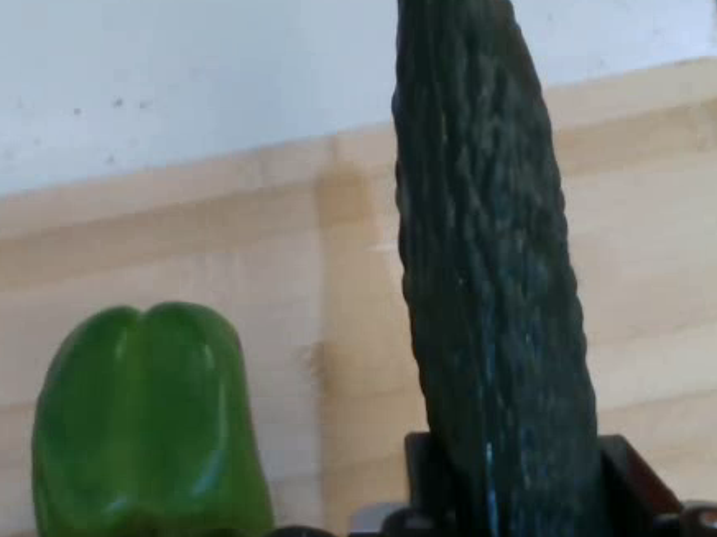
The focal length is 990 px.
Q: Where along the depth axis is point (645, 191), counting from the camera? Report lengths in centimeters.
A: 38.6
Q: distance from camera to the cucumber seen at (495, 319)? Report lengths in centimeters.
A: 15.9
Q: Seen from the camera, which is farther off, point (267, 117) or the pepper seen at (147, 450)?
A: point (267, 117)
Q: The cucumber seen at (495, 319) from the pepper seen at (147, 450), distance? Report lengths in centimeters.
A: 15.0
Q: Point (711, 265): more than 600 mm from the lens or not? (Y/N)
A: N
